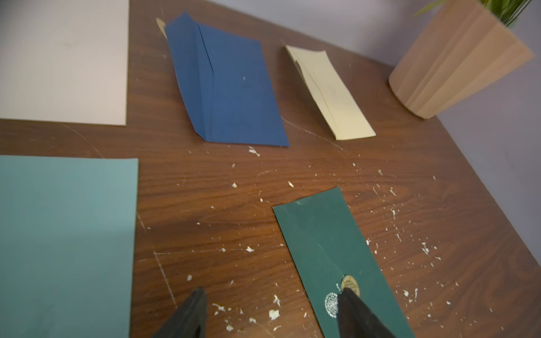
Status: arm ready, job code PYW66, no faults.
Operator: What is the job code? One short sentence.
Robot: The job code is PYW66.
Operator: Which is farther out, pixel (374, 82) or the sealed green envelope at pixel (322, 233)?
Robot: pixel (374, 82)
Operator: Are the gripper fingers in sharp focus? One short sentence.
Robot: No, the gripper fingers look dark and blurry.
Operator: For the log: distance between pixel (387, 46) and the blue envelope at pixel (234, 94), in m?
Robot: ~0.512 metres
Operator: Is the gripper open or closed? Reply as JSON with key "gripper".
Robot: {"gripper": "open"}
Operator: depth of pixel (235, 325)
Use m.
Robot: ~0.154 metres
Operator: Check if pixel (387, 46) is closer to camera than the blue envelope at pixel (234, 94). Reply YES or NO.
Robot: NO
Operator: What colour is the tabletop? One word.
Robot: Brown
